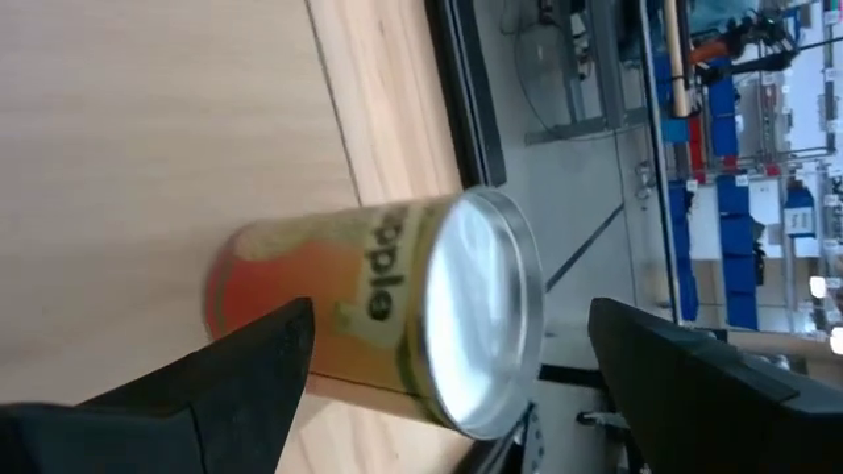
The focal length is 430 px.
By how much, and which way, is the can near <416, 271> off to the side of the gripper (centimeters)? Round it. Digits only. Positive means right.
-1
